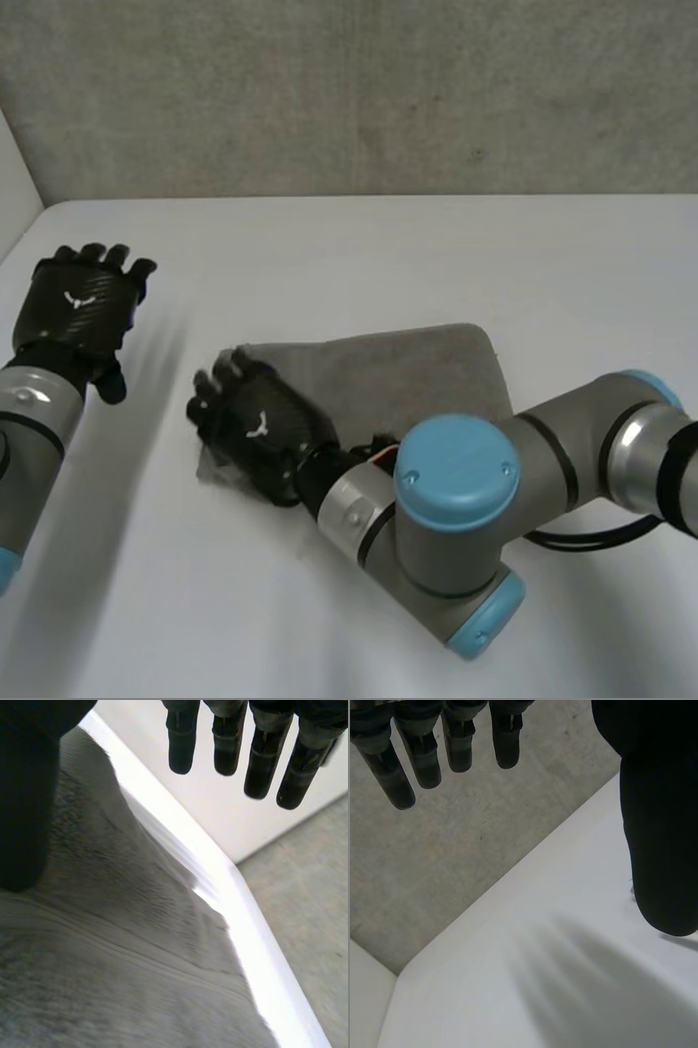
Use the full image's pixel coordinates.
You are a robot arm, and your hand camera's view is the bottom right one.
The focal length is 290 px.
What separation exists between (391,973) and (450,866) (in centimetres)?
27.4

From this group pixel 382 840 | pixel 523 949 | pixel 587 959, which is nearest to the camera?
pixel 587 959

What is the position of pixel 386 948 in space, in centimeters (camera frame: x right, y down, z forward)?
(-31.4, 17.0, 63.8)

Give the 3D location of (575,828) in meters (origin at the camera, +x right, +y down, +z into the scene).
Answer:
(0.105, -0.095, 0.589)

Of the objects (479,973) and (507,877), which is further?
(507,877)

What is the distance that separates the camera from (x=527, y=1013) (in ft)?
0.869

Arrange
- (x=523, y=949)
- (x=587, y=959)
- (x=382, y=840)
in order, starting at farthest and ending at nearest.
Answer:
1. (x=382, y=840)
2. (x=523, y=949)
3. (x=587, y=959)

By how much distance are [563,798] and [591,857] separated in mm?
298

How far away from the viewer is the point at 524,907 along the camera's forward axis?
1.491 ft

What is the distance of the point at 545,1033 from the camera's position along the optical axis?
0.762 feet

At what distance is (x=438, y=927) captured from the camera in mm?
660

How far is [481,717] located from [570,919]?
1.612 feet

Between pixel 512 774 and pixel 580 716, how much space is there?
211 millimetres

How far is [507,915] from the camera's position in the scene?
1.571 feet

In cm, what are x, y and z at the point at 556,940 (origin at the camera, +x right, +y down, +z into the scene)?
(3.7, 7.6, 32.6)

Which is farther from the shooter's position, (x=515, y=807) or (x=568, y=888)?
(x=515, y=807)

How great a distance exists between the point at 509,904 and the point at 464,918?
0.162m

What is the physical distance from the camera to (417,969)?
1.891 ft

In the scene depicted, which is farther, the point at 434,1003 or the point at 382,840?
the point at 382,840

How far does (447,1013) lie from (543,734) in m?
0.587

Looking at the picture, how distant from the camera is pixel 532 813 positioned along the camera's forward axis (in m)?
0.671

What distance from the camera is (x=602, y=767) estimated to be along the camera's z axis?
27.38 inches

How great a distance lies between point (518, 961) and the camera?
1.128 ft
